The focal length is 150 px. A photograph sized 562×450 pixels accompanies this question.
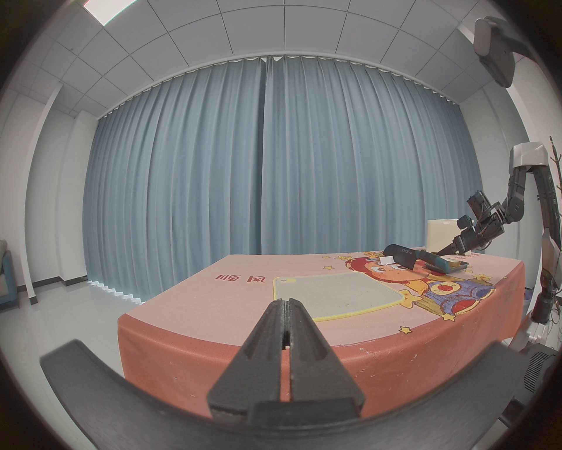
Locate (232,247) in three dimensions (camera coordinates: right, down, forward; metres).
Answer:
(-0.399, 0.192, 1.216)

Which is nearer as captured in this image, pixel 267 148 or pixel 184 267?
pixel 267 148

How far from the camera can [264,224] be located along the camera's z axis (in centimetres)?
116.9

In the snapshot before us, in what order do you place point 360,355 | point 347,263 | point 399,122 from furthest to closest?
point 399,122
point 347,263
point 360,355

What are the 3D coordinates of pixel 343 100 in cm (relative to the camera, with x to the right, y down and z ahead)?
(62.1, -123.9, 118.1)

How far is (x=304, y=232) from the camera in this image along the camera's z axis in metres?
1.22

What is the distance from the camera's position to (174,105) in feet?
4.01

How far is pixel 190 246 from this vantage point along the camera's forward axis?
1.25 m

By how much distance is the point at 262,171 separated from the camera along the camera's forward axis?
1.16 metres

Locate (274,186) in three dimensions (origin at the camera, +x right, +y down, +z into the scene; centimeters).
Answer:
(-4.9, -31.0, 121.3)

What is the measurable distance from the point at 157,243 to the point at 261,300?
1.55m

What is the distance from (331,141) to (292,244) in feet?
3.10

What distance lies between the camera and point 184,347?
0.446ft

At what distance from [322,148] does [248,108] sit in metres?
0.79

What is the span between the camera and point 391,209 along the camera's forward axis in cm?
118.2

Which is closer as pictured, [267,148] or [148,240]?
[267,148]

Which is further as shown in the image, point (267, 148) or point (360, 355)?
point (267, 148)

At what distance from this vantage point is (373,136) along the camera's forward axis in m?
1.15

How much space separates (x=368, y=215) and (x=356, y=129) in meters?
0.80

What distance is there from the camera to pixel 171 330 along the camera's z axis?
0.522ft

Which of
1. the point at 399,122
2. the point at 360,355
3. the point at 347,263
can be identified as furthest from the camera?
the point at 399,122

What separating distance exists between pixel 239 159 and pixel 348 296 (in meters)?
1.26

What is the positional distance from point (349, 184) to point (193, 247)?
4.841ft
